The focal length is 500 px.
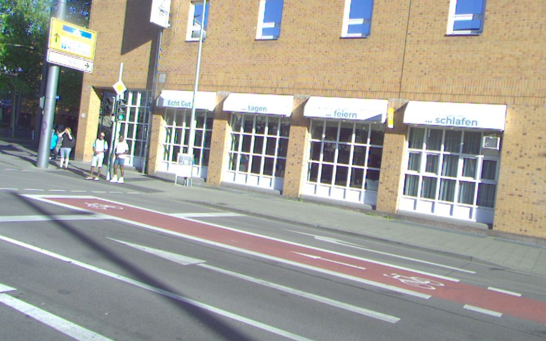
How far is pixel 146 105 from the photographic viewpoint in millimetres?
24128

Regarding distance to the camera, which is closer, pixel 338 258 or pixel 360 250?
pixel 338 258

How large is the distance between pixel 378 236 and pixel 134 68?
53.9 ft

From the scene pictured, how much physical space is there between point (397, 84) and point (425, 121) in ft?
5.83

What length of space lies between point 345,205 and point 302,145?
9.21 ft

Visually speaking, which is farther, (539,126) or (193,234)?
(539,126)

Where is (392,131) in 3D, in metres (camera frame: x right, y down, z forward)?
(4.16, -1.31, 17.34)

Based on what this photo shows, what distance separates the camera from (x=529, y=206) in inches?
590

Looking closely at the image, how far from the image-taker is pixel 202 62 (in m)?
22.0

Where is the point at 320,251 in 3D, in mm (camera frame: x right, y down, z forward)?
(947, 1537, 9796)

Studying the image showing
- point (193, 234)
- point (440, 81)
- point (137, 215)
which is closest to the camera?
point (193, 234)

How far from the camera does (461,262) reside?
36.5ft

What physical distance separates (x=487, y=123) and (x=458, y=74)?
1953mm

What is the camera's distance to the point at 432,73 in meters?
16.7

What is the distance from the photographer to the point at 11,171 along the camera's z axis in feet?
61.4

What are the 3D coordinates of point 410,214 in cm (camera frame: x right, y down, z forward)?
(471, 145, 1693)

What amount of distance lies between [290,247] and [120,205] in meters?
5.28

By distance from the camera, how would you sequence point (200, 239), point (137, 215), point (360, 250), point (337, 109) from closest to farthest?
point (200, 239) < point (360, 250) < point (137, 215) < point (337, 109)

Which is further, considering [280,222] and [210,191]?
[210,191]

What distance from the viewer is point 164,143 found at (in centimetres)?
2333

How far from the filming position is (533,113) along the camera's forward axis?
49.3 ft

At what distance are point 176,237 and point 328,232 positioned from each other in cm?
526

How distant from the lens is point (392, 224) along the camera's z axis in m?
15.6
